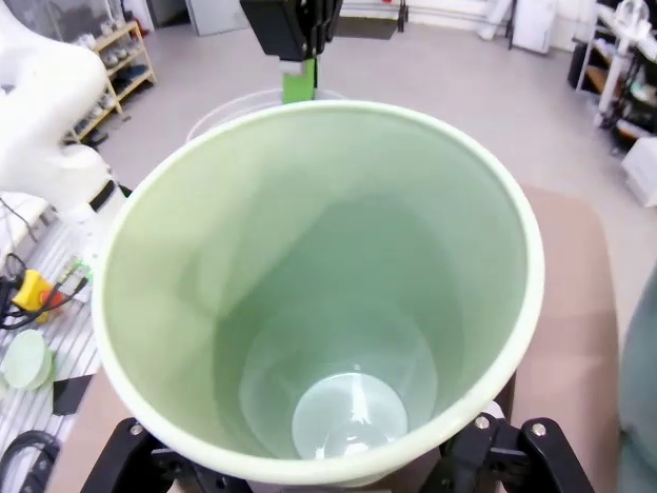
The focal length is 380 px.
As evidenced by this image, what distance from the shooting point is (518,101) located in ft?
7.244

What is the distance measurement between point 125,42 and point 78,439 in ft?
10.527

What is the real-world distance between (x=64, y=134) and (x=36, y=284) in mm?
326

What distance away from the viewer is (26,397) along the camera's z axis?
49.8 centimetres

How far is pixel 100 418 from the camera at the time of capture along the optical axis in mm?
345

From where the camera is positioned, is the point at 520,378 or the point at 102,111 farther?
the point at 102,111

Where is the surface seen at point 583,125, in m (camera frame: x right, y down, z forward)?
(1.660, -0.802, 2.021)

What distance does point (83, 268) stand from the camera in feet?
1.915

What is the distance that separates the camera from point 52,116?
0.386 meters

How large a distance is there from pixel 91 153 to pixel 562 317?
2.194 feet

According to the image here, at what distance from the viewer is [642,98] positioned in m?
1.508

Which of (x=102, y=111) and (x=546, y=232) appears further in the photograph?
(x=102, y=111)

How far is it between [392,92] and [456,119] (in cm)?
49.2

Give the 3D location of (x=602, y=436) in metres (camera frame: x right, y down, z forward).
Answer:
(0.281, 0.193, 0.284)

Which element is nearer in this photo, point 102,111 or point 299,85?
point 299,85

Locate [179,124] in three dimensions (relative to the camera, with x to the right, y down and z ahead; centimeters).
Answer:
(-99.8, -81.9, 234.8)

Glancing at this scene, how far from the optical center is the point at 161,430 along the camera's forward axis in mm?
62

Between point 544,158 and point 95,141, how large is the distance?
297.9 cm

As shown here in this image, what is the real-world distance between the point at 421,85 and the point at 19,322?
2.514m

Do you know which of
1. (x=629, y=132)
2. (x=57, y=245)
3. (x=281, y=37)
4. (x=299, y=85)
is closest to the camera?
(x=281, y=37)

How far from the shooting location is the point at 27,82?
356 millimetres

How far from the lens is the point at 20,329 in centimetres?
57.2

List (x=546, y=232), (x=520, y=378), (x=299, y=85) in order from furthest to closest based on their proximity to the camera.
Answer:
(x=546, y=232) → (x=520, y=378) → (x=299, y=85)
